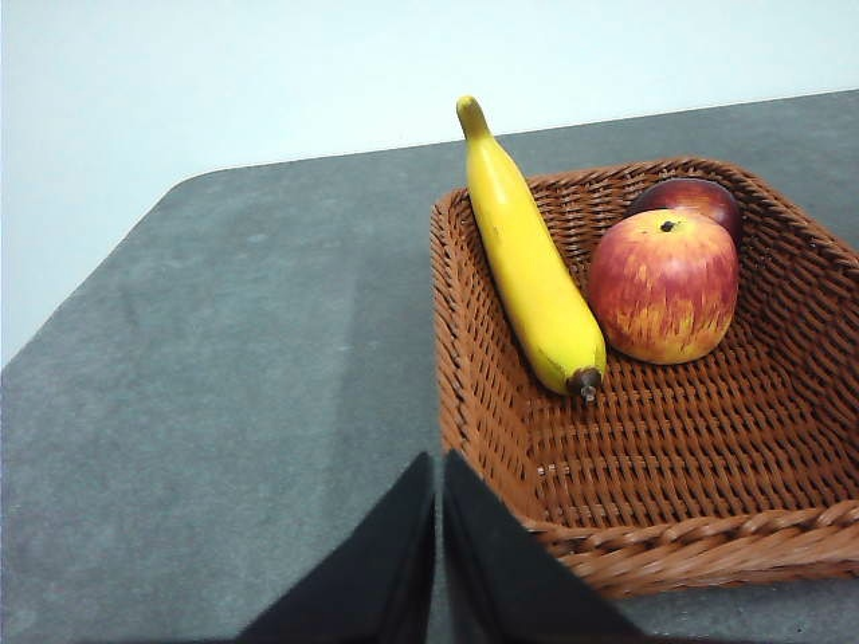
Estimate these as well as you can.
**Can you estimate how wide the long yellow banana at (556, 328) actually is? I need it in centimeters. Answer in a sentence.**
To grasp the long yellow banana at (556, 328), the gripper must open about 3.7 cm.

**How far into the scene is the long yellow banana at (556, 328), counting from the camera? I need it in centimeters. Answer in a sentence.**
In this image, the depth of the long yellow banana at (556, 328) is roughly 27.6 cm.

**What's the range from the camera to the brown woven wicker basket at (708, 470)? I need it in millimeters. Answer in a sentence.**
The depth of the brown woven wicker basket at (708, 470) is 253 mm.

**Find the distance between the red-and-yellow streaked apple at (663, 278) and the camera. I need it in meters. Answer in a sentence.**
In camera coordinates, the red-and-yellow streaked apple at (663, 278) has a depth of 0.277 m.

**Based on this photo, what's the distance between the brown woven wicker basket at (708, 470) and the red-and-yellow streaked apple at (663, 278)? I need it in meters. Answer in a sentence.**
The vector from the brown woven wicker basket at (708, 470) to the red-and-yellow streaked apple at (663, 278) has a length of 0.085 m.

